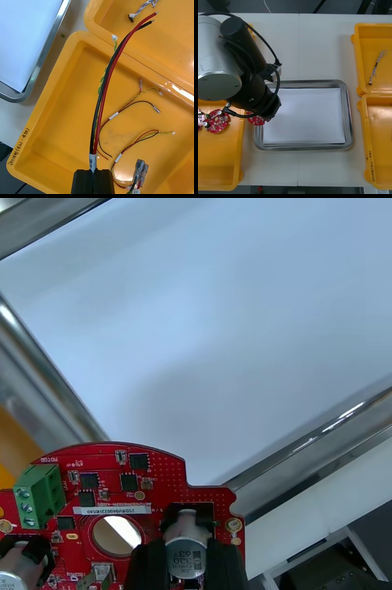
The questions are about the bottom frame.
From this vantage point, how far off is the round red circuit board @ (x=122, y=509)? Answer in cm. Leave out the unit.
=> 12.0
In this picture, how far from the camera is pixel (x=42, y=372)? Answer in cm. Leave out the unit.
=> 19.3
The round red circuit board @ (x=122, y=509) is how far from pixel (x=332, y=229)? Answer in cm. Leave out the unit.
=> 21.6
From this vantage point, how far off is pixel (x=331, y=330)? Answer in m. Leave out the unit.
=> 0.241
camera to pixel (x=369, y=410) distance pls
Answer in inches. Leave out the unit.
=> 10.4
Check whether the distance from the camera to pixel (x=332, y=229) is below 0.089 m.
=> nope
